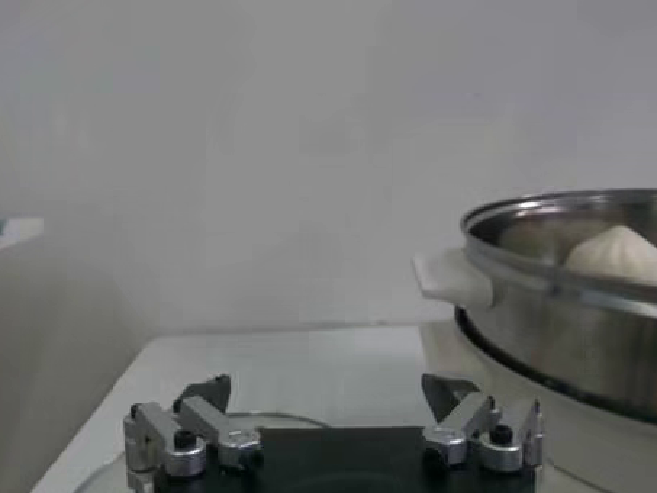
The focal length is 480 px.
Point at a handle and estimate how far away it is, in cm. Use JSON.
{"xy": [454, 282], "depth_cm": 31.7}
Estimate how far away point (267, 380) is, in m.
0.593
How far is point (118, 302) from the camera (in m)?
0.737
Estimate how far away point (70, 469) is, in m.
0.455
